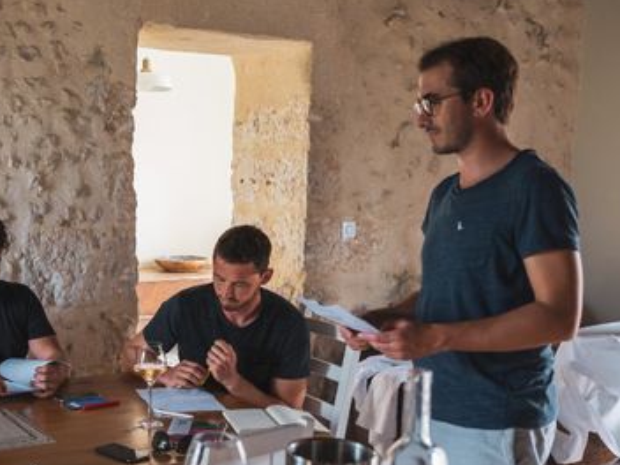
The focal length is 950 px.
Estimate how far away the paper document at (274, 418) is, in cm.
248.8
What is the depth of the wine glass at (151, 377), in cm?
252.5
